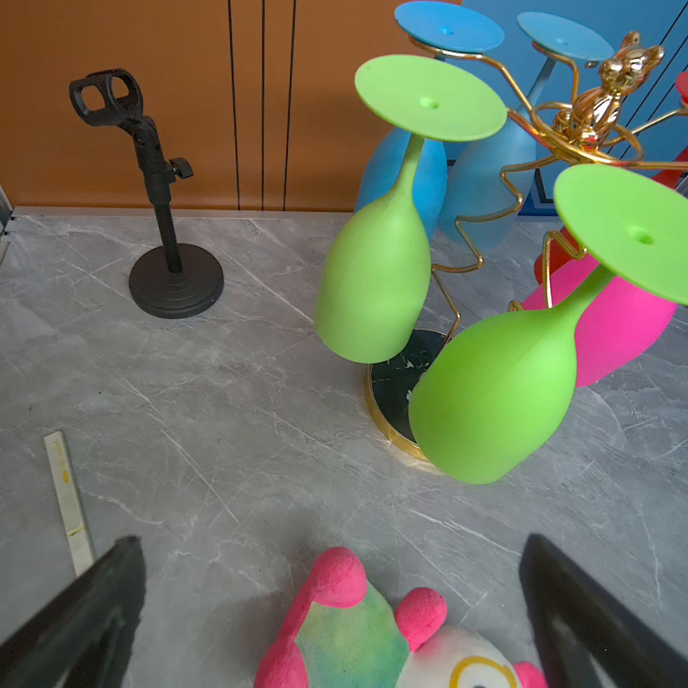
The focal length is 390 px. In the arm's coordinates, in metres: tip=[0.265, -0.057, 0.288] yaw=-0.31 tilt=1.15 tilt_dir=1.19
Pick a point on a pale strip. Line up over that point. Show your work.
Pale strip: pixel (68, 500)
Spot straight below the gripper: (280, 632)
Error right in the image ≈ -0.188 m
Error up in the image ≈ 0.089 m
Image right, in the arm's axes = (cos(yaw), sin(yaw)) = (cos(-0.31), sin(-0.31)) = (0.952, -0.305)
Image up, in the arm's axes = (-sin(yaw), cos(yaw)) = (0.305, 0.952)
Move = error right × image right + error up × image up = -0.188 × (0.952, -0.305) + 0.089 × (0.305, 0.952) = (-0.152, 0.142) m
Goal = tip + move = (0.265, -0.057) + (-0.152, 0.142) = (0.113, 0.085) m
Length of the move = √((-0.152)² + 0.142²) = 0.208 m
Lined up before the move (within 0.02 m)? 0.208 ≥ 0.02, so no
